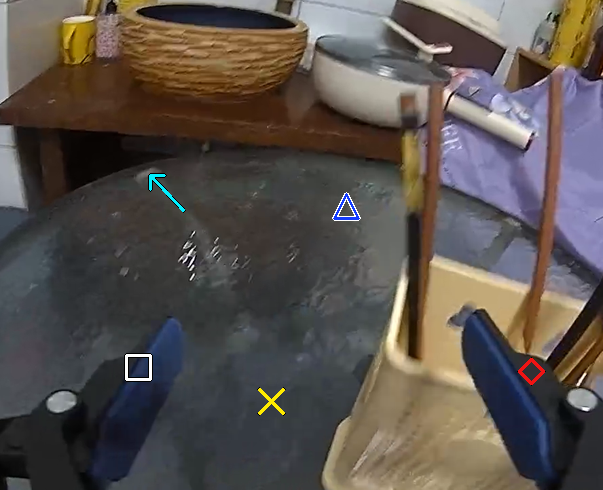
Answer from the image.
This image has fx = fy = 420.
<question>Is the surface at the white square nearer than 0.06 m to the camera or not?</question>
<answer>no</answer>
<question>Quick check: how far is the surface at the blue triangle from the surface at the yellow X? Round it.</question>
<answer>0.30 m</answer>
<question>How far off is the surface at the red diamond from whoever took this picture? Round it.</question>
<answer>0.08 m</answer>
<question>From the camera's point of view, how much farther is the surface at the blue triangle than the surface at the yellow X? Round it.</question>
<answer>0.24 m</answer>
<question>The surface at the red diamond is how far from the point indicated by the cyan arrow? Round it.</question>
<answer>0.51 m</answer>
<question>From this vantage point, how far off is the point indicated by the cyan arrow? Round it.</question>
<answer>0.51 m</answer>
